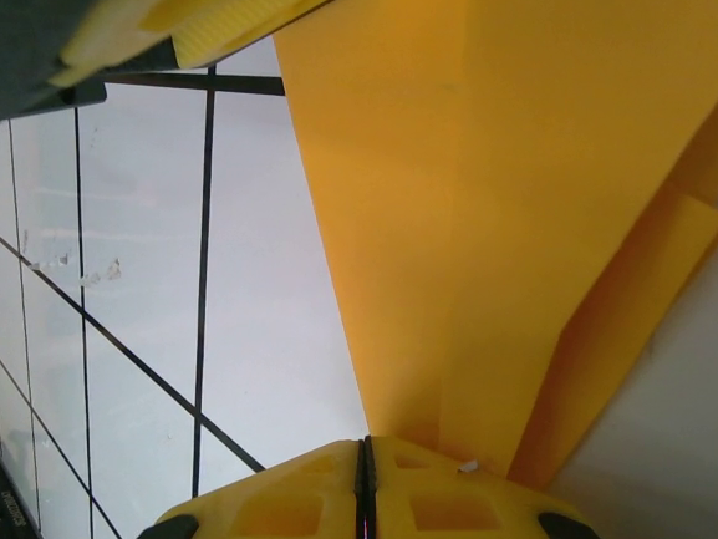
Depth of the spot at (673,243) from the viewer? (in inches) That's 2.5 in.
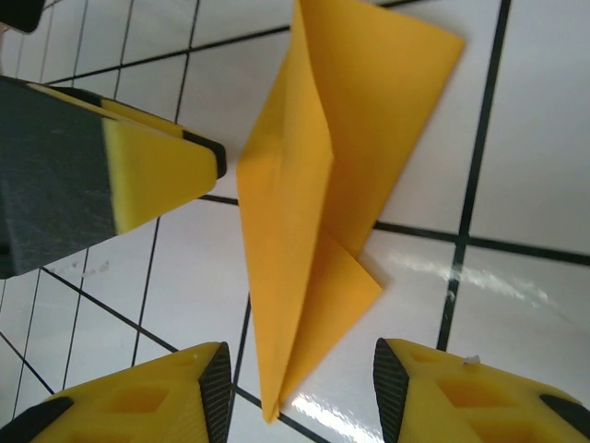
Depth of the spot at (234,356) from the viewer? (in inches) That's 7.9 in.
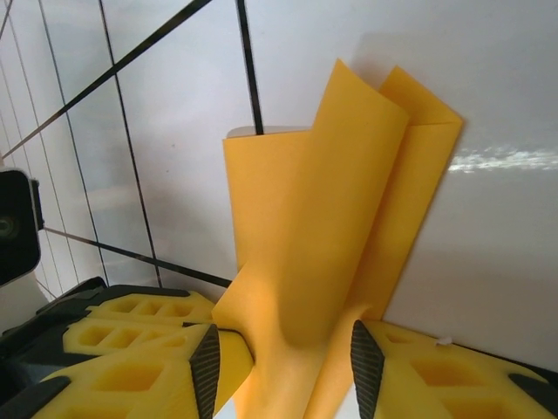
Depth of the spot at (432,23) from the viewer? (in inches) That's 2.5 in.
